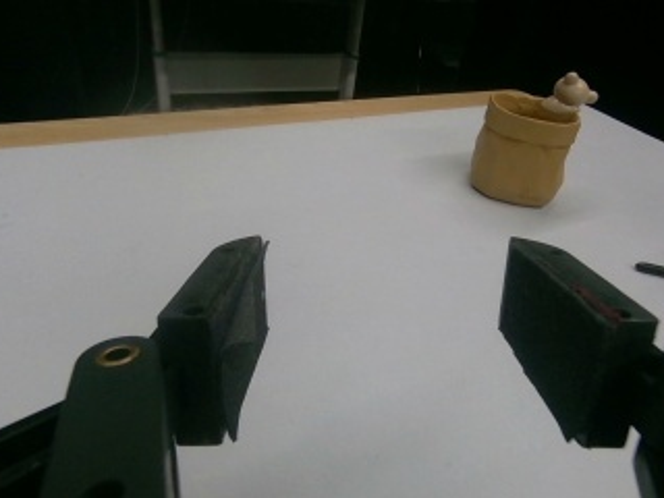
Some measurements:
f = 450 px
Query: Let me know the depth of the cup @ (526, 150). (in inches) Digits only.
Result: 14.3
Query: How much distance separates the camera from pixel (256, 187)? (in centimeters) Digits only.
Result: 36.6
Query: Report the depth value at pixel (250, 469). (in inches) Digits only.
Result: 7.5
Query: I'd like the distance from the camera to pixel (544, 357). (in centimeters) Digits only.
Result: 8.5
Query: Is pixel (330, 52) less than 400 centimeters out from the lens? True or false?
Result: True.
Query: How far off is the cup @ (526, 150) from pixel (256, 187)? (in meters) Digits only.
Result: 0.221
